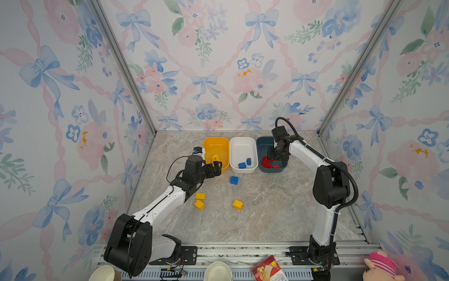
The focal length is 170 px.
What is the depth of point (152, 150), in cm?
113.1
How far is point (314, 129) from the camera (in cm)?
126.3
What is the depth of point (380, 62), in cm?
78.8
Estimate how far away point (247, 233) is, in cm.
81.5
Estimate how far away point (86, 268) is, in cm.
67.6
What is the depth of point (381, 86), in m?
0.80
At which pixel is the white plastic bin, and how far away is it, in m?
(243, 151), 1.124 m
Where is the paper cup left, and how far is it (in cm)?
(103, 272), 64.7 cm
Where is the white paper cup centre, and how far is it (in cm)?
(220, 271), 72.7 cm
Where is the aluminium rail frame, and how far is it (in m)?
(240, 256), 0.768 m
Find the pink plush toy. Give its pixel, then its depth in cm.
(382, 267), 67.5 cm
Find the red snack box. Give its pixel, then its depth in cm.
(269, 269), 69.3 cm
